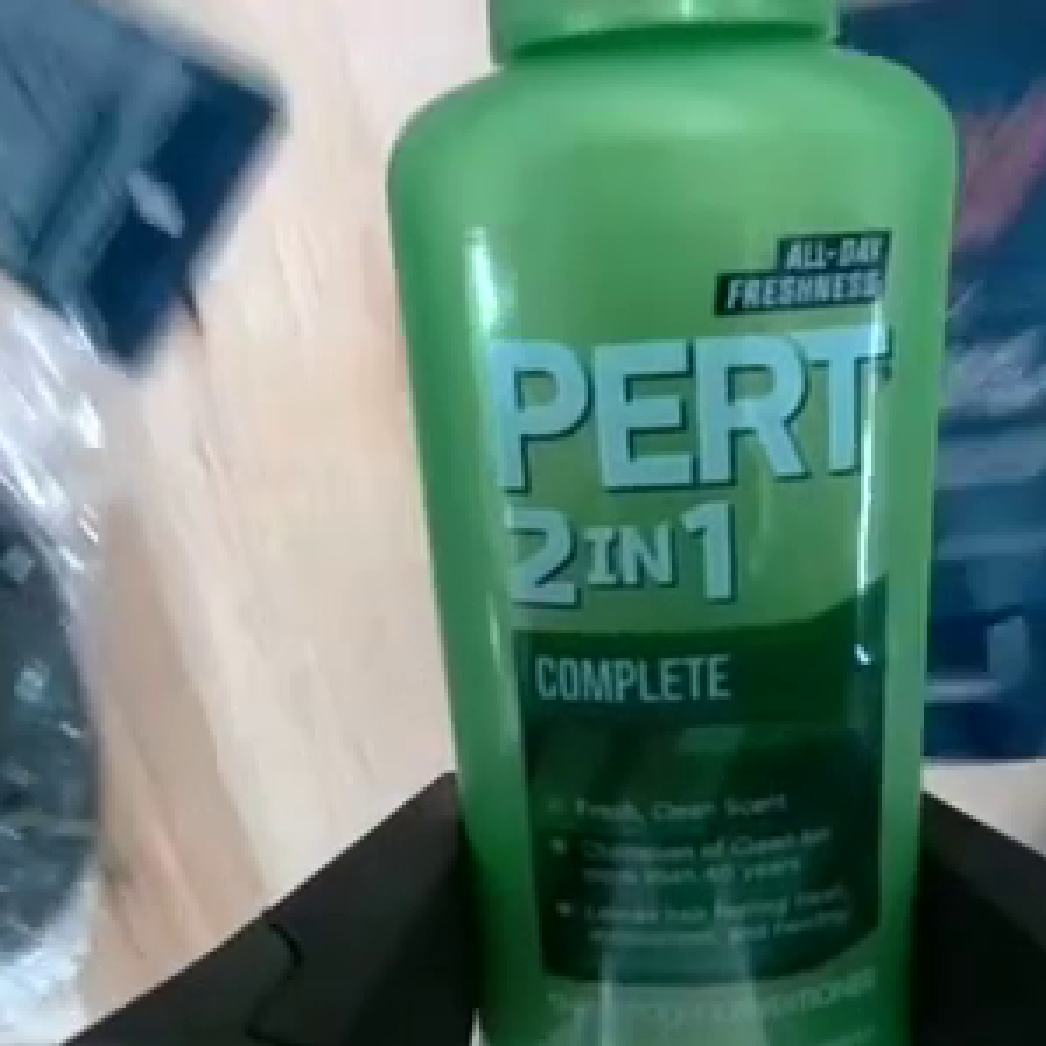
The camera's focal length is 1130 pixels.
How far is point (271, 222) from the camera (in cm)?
17.0
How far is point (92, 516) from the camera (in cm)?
18.1
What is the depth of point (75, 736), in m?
0.185
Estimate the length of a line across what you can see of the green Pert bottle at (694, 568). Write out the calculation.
True size ~ 3.5 cm
Edges: (435, 568), (928, 568)
Size in the image = 928 - 435 = 493 px
